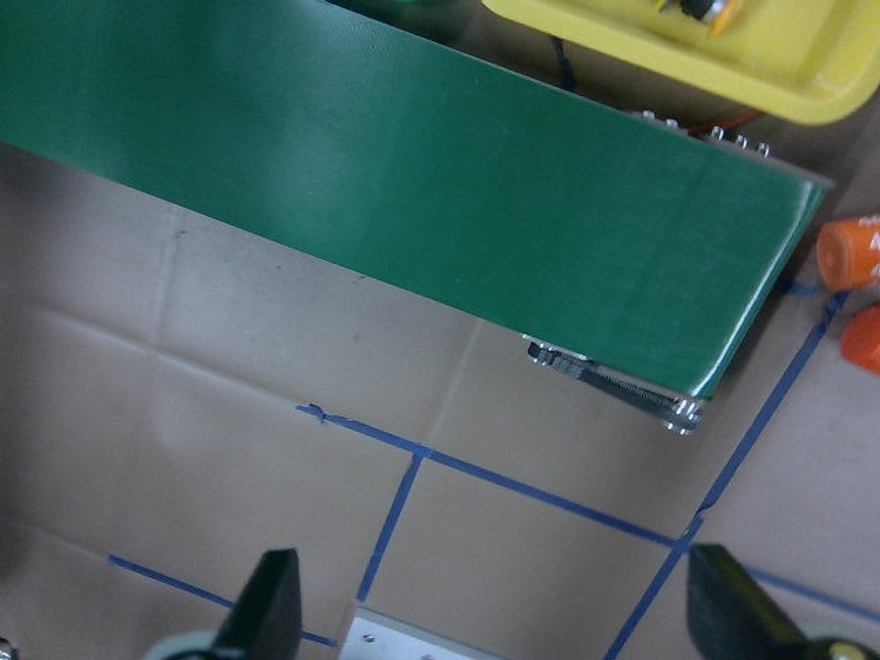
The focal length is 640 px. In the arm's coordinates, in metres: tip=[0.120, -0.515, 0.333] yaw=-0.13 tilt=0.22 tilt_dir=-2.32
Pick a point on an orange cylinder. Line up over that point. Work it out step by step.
Orange cylinder: pixel (847, 248)
Where the gripper would land: (513, 302)
Gap right in the image ≈ 0.211 m
Gap up in the image ≈ 0.030 m
Image right, in the arm's axes = (cos(yaw), sin(yaw)) = (cos(-0.13), sin(-0.13)) = (0.992, -0.130)
Image up, in the arm's axes = (-sin(yaw), cos(yaw)) = (0.130, 0.992)
Move = gap right × image right + gap up × image up = 0.211 × (0.992, -0.130) + 0.030 × (0.130, 0.992) = (0.213, 0.002) m
Goal = tip + move = (0.120, -0.515) + (0.213, 0.002) = (0.333, -0.513) m
Length of the move = √(0.213² + 0.002²) = 0.213 m
Lined up before moving (within 0.02 m)? 0.213 ≥ 0.02, so no
